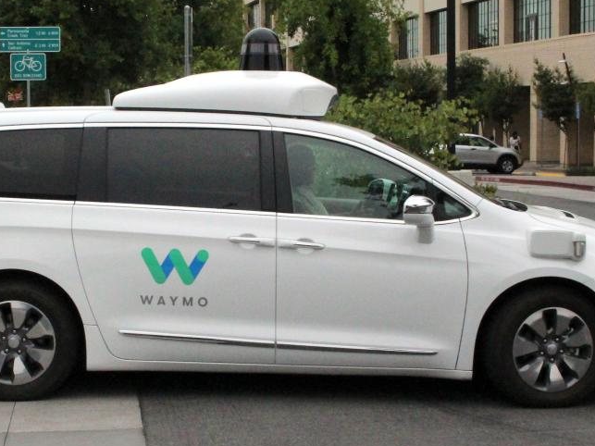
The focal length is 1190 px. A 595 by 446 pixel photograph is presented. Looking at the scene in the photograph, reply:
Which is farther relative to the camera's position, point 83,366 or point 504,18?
point 504,18

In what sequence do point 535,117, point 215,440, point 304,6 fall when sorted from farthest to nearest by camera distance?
point 535,117 → point 304,6 → point 215,440

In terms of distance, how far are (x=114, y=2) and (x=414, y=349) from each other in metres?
28.2

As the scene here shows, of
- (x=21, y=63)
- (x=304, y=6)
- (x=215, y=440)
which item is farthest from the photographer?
(x=304, y=6)

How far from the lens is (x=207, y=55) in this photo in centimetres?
2958

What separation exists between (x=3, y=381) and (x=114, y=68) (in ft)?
97.8

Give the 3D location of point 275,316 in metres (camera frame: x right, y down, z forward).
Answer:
(-0.13, 0.53, 6.71)

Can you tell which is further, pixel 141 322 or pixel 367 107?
pixel 367 107

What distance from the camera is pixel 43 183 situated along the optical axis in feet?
22.5

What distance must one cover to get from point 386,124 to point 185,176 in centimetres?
575

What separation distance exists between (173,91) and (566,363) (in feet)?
9.12

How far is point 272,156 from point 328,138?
34cm

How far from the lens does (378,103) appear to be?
12.4 m

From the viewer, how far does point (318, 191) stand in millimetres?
6821

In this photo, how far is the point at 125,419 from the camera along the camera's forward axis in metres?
6.43

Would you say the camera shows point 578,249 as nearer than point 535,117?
Yes

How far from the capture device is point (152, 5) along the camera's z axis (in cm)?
3512

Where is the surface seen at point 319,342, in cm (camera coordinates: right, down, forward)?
(13, 68, 670)

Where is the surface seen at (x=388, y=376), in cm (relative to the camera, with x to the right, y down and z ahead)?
(57, 96, 743)

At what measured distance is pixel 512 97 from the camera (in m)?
50.3

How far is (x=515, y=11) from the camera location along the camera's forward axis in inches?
2042

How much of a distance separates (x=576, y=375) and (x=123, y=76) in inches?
1229

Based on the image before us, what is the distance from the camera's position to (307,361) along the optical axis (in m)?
6.74
